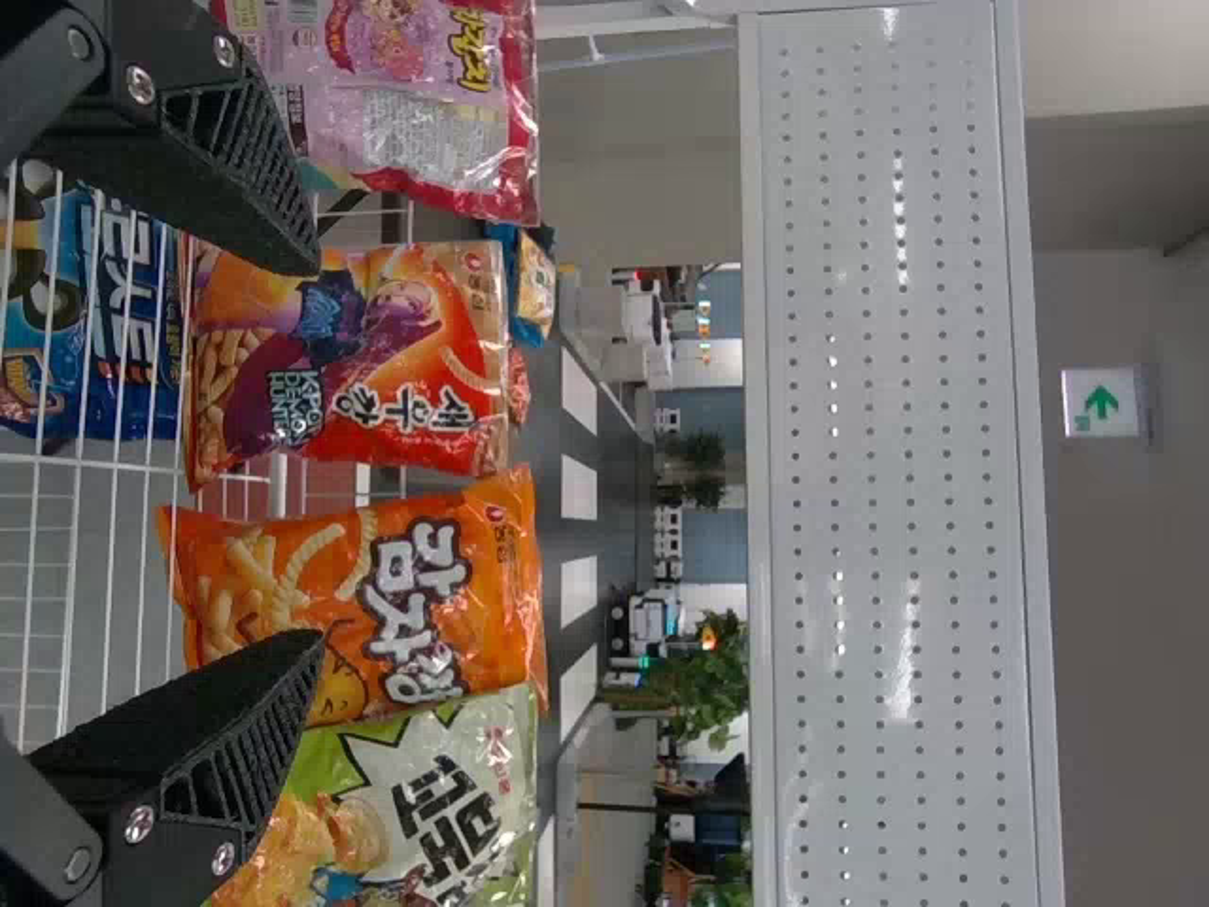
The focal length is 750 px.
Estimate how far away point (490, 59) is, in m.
0.496
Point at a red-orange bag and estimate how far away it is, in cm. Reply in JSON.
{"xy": [340, 359], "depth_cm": 44.8}
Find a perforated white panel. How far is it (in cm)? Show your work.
Location: (888, 454)
Endpoints: (747, 457), (1042, 451)
Apparent span = √((1042 − 747)² + (457 − 451)²) = 295 px
True span ≈ 18.7 cm
Depth = focal length × true span ÷ apparent span = 750 × 18.7 ÷ 295 = 47.5 cm
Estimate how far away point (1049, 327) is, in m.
2.277
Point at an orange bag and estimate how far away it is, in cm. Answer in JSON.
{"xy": [359, 586], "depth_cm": 44.7}
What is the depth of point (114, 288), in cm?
46.0
